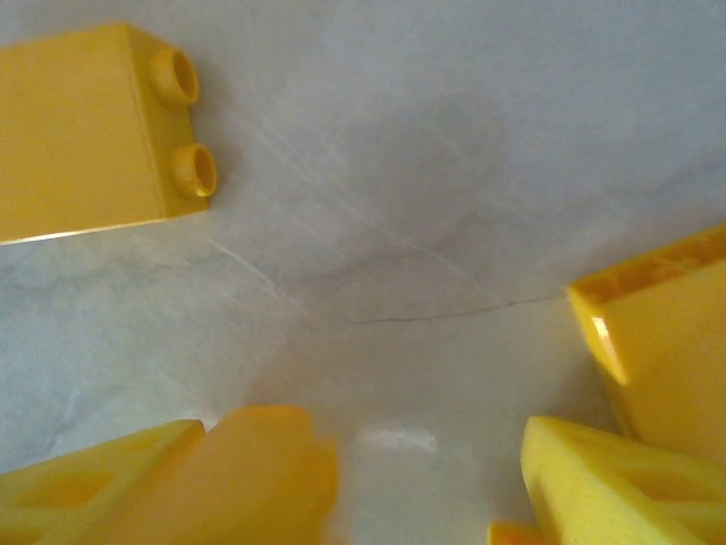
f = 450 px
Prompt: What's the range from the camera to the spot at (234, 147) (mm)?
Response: 86 mm

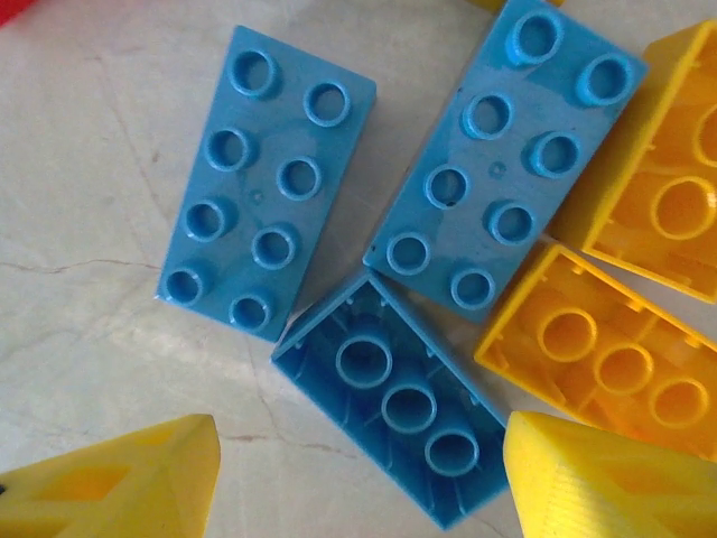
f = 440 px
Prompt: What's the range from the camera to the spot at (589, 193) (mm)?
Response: 97 mm

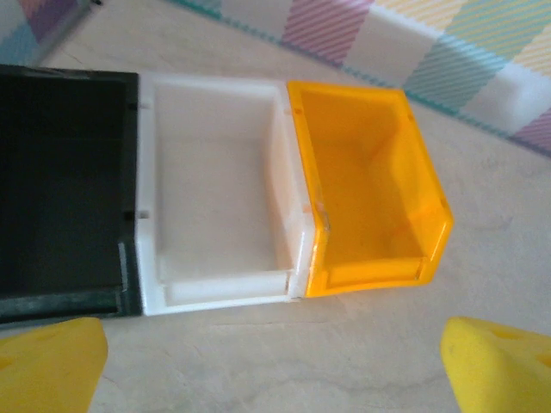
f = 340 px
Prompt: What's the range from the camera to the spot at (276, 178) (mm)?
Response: 304 mm

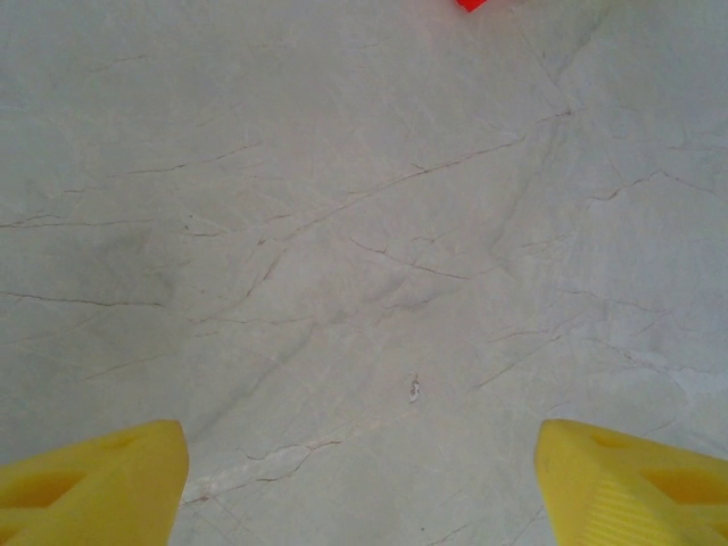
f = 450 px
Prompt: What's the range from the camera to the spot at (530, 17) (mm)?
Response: 211 mm

